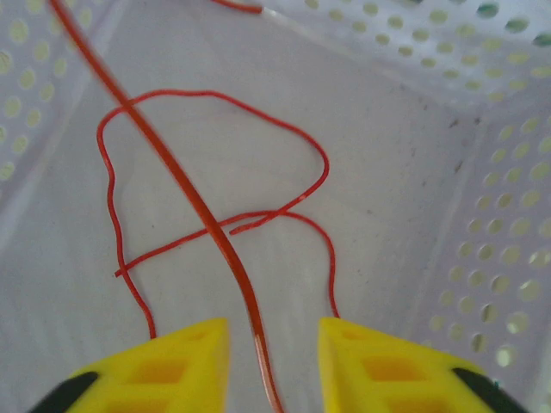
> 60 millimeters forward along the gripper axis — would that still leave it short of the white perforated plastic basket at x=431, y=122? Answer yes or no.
Yes.
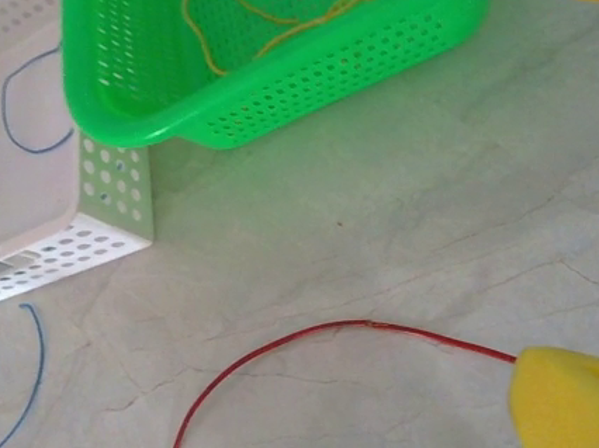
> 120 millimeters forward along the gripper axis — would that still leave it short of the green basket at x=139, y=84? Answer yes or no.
Yes.
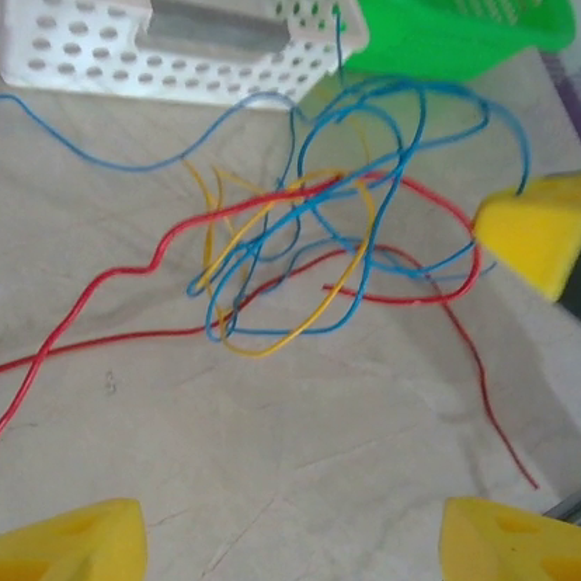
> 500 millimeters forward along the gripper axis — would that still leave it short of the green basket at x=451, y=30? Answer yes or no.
No.
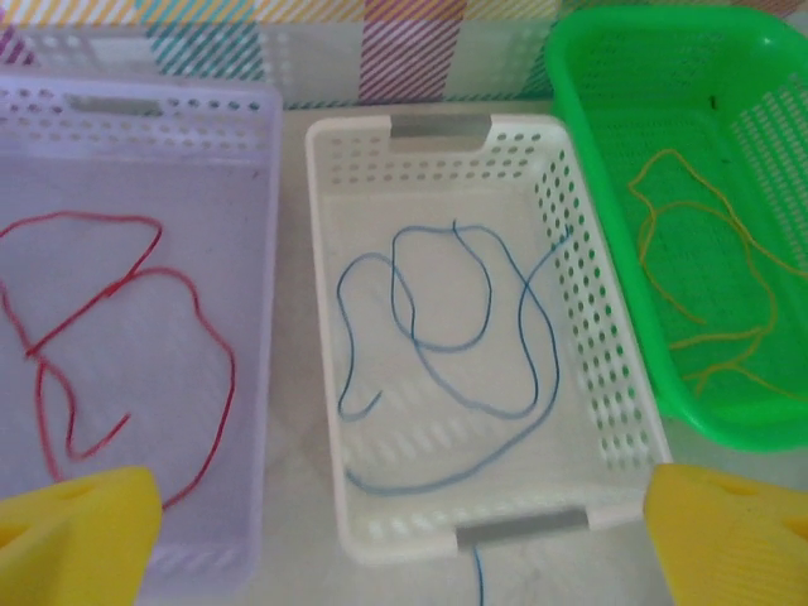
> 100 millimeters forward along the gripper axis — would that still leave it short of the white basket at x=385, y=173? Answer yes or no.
Yes.
